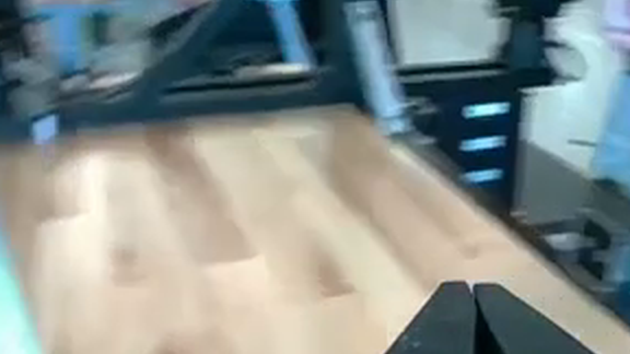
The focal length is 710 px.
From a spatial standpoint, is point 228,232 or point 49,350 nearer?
point 49,350

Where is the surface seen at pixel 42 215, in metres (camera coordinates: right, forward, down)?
(-0.205, 0.572, 0.030)

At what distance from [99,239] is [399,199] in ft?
0.755

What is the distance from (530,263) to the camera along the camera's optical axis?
47.6 centimetres

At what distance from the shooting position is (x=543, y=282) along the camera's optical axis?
0.453 metres

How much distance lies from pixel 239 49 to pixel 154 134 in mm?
125

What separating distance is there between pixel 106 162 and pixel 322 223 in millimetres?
237

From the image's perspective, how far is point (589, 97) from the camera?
305.4 cm

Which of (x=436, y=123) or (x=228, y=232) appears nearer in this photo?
(x=228, y=232)

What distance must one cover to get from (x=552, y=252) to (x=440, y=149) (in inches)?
14.67

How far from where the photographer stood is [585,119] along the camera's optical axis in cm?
308.7

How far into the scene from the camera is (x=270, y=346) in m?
0.403

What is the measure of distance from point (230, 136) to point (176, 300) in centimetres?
30.7

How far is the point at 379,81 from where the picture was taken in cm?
75.3

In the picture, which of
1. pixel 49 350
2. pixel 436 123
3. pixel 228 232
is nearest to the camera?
pixel 49 350

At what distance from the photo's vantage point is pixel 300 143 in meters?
0.719

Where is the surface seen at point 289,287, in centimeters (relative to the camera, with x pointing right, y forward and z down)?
(-1.5, 46.2, 7.2)

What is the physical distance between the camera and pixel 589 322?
0.408m

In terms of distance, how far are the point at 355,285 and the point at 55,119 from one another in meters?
0.423

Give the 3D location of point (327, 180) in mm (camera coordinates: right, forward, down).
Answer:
(13, 626, 3)

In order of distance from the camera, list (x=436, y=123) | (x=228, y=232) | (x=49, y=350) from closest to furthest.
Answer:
(x=49, y=350) < (x=228, y=232) < (x=436, y=123)

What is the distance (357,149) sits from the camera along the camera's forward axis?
696 millimetres
